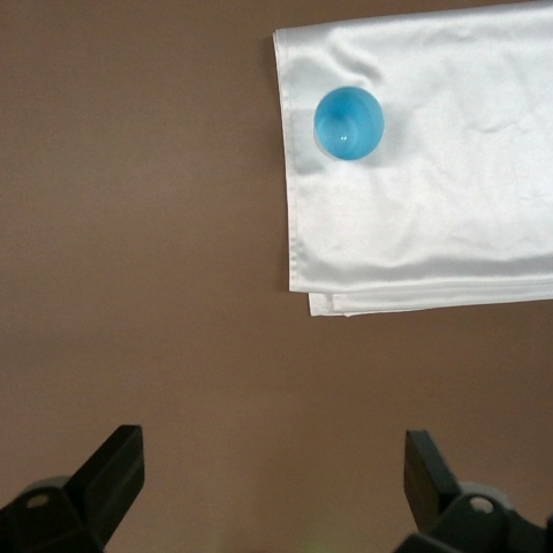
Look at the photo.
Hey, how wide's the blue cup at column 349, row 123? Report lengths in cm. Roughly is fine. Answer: 7
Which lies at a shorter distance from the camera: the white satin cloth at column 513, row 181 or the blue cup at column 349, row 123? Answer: blue cup
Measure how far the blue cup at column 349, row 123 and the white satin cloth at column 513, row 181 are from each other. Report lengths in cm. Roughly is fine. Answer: 23
